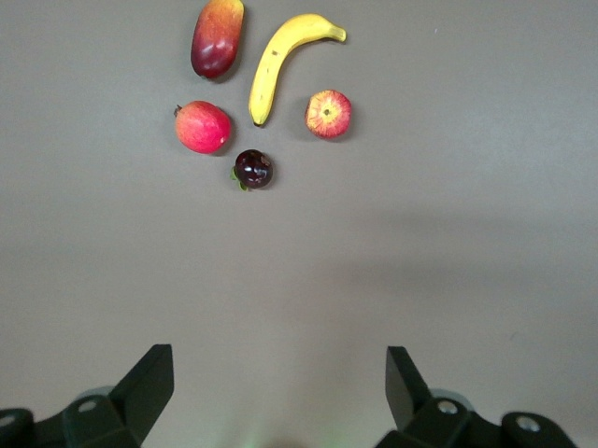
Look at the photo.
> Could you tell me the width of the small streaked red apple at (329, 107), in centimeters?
6.6
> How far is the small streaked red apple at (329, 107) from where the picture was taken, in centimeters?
51.9
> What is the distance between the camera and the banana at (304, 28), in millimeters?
529
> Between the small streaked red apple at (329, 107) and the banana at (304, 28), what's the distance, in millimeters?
127
